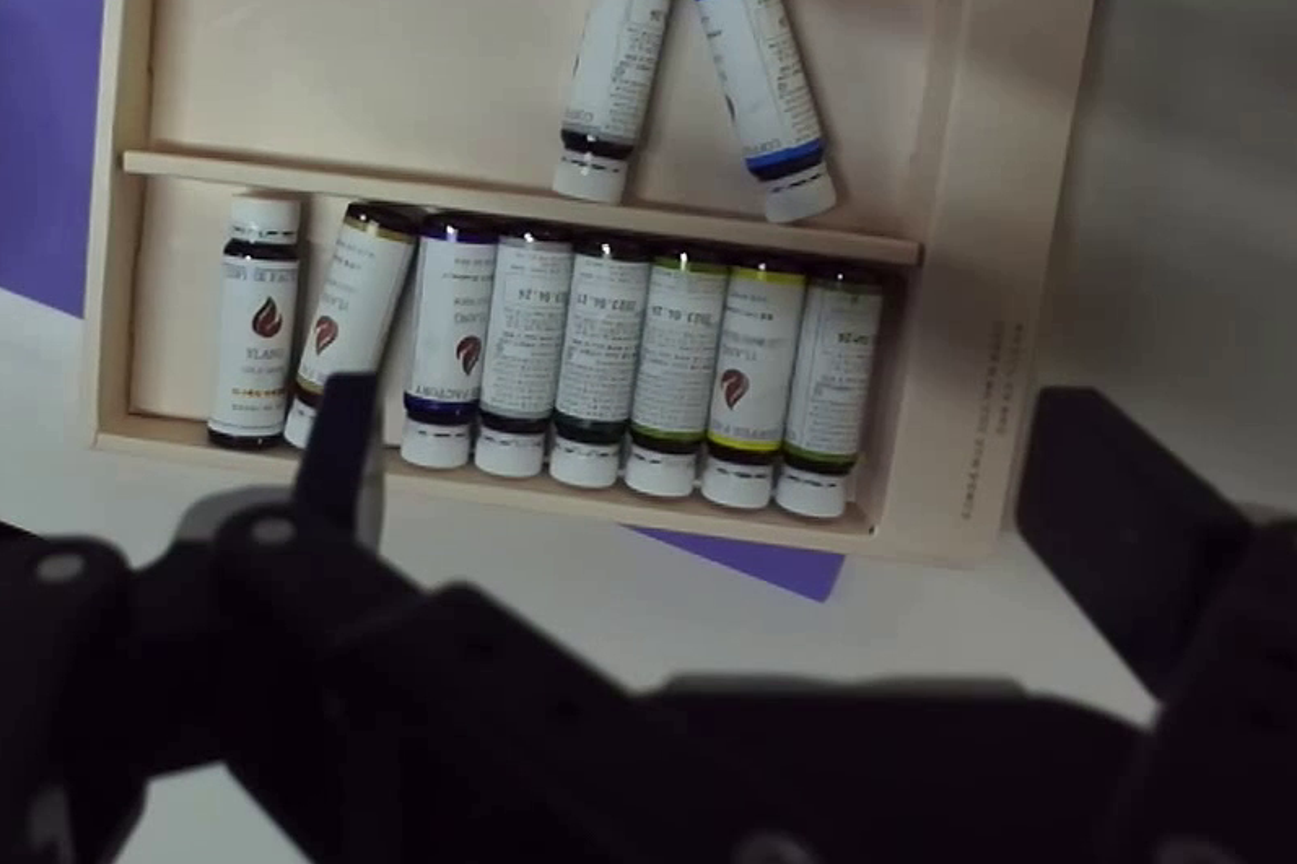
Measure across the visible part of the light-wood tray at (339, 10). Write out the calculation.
Real span ~ 28.8 cm
Edges: (96, 156), (1045, 264)
Span in the image = sqrt((1045 - 96)**2 + (264 - 156)**2) = 955 px
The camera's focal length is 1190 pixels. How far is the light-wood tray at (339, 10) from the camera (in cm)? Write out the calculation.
Distance from the camera = focal length * real span / span in the image = 1190 * 28.8 / 955 = 35.9 cm
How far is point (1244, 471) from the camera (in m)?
0.392
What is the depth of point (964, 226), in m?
0.357
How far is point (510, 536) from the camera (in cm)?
40.5
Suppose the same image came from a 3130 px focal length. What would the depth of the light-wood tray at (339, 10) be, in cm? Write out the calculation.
Distance from the camera = focal length * real span / span in the image = 3130 * 28.8 / 955 = 94.4 cm
